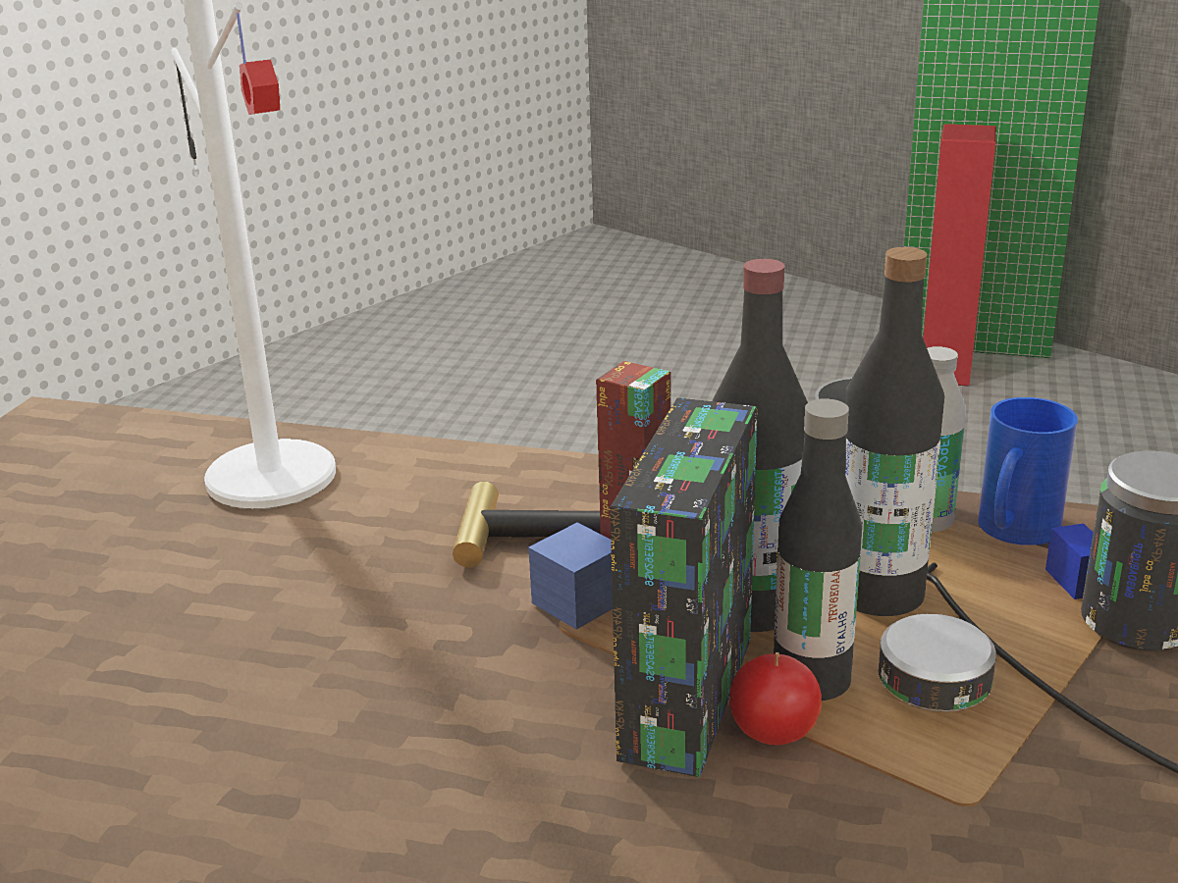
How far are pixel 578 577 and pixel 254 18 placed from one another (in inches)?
119.35

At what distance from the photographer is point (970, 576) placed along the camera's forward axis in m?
1.165

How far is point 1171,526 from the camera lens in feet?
3.298

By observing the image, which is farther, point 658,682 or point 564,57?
point 564,57

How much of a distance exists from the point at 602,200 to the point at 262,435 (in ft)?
12.131

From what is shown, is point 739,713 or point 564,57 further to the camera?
point 564,57

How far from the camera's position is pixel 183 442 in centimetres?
144.4

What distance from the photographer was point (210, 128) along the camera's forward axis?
1191 millimetres

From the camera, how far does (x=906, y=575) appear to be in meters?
1.101

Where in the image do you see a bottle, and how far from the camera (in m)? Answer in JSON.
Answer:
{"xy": [820, 555], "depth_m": 0.962}

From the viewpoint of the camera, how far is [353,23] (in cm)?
393.9

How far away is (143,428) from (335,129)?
269.3 centimetres

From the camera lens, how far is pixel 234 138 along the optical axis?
147.88 inches

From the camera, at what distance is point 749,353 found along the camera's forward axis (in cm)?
101.7

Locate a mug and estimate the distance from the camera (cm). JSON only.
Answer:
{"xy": [1026, 469], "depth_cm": 117.5}

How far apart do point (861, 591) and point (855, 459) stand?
11.8cm

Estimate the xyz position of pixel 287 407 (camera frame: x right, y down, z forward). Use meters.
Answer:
(-0.813, -0.091, 3.643)

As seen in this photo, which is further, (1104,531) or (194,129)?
(194,129)

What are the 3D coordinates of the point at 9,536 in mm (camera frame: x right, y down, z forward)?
(-548, 90, 1280)
